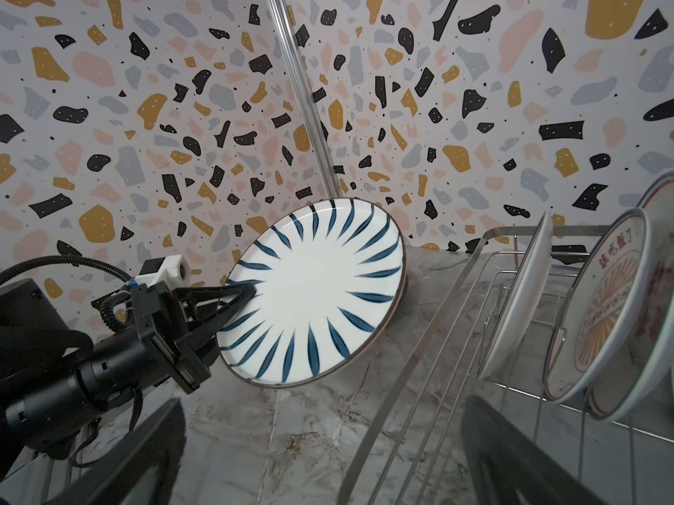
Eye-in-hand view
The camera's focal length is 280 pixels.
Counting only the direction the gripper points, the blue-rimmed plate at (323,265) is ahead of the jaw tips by 18.5 cm.
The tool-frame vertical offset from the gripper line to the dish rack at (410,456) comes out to 23.1 cm down.
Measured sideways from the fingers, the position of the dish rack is 9.4 cm right.
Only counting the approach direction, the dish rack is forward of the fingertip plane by 11.3 cm.
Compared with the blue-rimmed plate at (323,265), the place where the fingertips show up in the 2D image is lower.
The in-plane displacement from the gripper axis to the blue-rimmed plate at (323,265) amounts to 0.2 cm right and 5.3 cm down.
